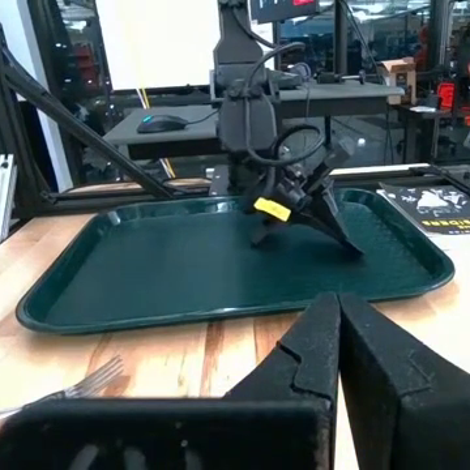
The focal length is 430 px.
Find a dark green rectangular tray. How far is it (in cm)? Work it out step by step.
Position in the image: (159, 265)
Edges: (42, 276), (423, 235)
Apparent size = √((423 - 42)² + (276 - 235)²) = 383 px
Physical size ≈ 44.3 cm
Distance = focal length × physical size / apparent size = 430 × 44.3 / 383 = 49.7 cm
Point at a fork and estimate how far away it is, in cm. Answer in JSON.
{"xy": [97, 380], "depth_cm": 34.7}
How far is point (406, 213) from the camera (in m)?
0.62
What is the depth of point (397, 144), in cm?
333.8
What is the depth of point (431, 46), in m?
3.30
